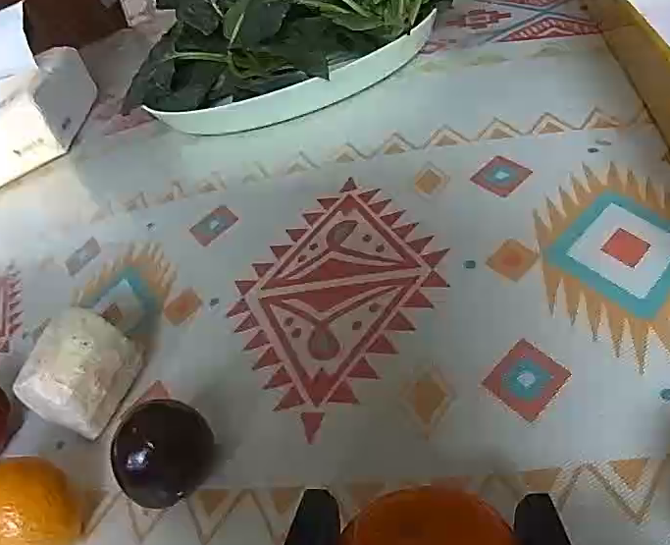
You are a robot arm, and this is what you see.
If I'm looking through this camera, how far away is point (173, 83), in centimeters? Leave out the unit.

29.7

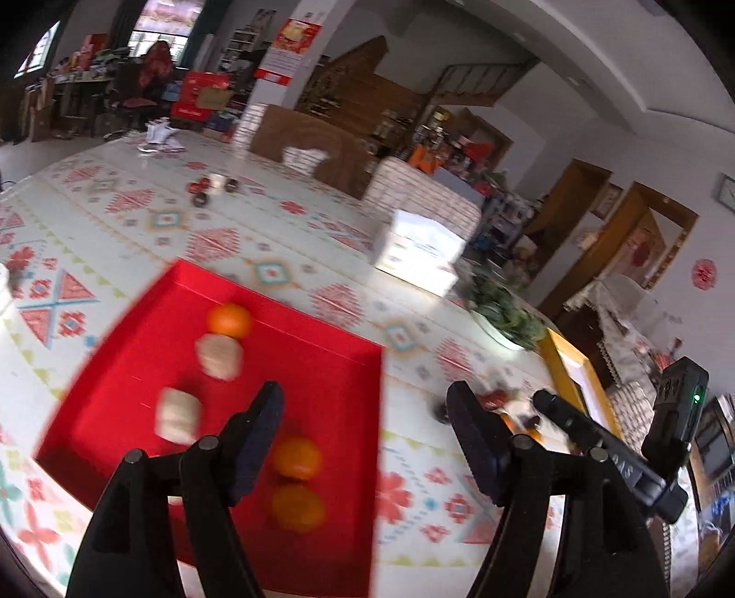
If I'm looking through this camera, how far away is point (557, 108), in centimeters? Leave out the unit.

286.1

